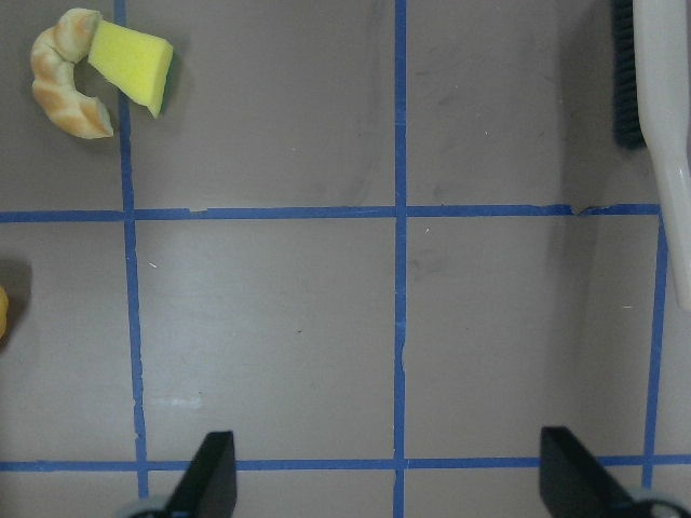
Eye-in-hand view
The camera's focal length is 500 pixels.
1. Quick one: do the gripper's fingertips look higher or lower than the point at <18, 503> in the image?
higher
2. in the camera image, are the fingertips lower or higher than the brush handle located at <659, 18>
lower
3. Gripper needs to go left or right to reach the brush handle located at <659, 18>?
right
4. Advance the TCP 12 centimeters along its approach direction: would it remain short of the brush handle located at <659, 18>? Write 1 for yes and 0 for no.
1
